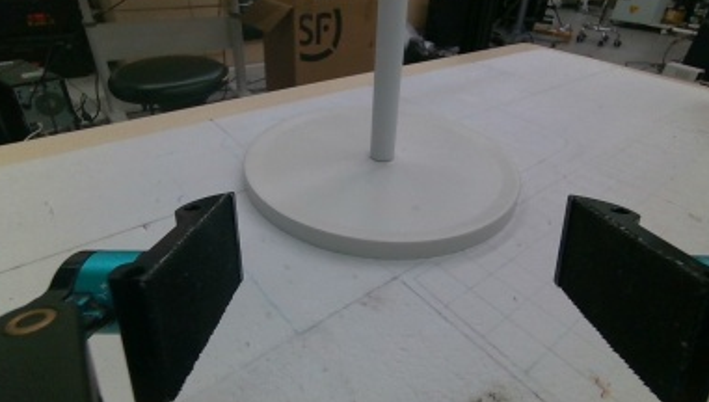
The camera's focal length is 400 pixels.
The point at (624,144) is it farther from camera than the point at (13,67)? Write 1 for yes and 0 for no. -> 0
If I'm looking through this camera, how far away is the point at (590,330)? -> 0.20m
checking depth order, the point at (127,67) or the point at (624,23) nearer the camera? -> the point at (127,67)
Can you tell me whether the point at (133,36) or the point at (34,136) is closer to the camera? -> the point at (34,136)
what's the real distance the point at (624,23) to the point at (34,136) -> 4.97m
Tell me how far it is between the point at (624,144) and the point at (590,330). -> 0.28m
